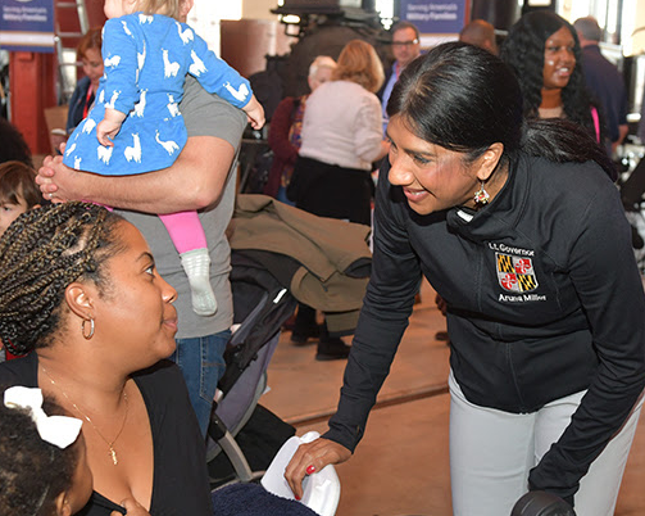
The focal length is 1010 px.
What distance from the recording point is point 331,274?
3.27 m

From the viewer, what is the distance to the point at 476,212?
178 cm

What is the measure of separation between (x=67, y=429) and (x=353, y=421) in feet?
2.73

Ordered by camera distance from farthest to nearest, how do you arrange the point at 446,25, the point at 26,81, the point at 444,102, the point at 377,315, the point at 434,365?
1. the point at 26,81
2. the point at 446,25
3. the point at 434,365
4. the point at 377,315
5. the point at 444,102

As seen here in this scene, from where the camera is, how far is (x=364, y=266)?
3.37 meters

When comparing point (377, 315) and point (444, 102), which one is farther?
point (377, 315)

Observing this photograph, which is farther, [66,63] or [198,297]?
[66,63]

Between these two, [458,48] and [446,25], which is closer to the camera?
[458,48]

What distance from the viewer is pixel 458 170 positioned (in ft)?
5.52

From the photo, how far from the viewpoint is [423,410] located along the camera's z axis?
4827 mm

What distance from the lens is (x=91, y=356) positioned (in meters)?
1.61

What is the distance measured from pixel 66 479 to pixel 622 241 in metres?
1.00

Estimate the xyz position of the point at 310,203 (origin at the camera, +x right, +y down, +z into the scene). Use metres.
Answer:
(-0.06, -0.30, 5.70)

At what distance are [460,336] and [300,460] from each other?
447 mm

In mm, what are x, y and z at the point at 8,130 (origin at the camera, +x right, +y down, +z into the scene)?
(-1226, -497, 3973)

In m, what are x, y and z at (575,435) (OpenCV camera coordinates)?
(0.46, 0.32, 1.83)

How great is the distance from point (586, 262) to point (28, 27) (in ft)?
25.9

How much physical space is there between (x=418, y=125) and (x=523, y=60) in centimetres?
213

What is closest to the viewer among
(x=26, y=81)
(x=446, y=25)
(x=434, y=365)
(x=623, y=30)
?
(x=434, y=365)

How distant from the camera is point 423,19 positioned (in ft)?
22.7

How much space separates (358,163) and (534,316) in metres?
3.85

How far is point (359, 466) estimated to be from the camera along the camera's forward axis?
13.5 feet

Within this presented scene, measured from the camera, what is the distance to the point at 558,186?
1.75m
